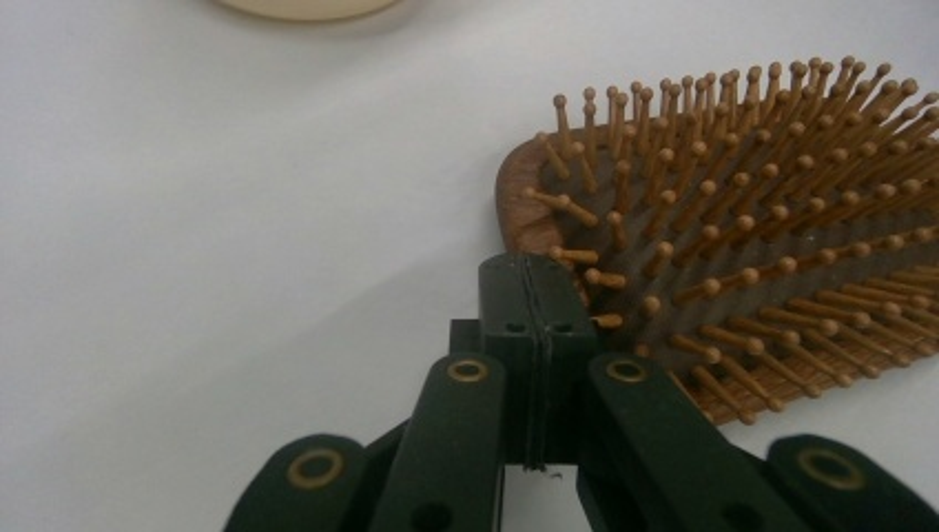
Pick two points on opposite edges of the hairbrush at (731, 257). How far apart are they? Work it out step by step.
Physical size ≈ 8.0 cm
Opposite edges: (706, 74), (754, 415)
Size in pixels = √((754 - 706)² + (415 - 74)²) = 344 px
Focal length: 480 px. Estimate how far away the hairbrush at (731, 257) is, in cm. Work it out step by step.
Distance from the camera = focal length · physical size / size in pixels = 480 · 8.0 / 344 = 11.2 cm
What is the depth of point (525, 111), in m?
0.153
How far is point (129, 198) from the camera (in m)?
0.124
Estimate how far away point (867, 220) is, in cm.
11.8
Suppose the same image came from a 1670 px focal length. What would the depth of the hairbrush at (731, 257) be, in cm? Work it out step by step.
Distance from the camera = focal length · physical size / size in pixels = 1670 · 8.0 / 344 = 38.8 cm
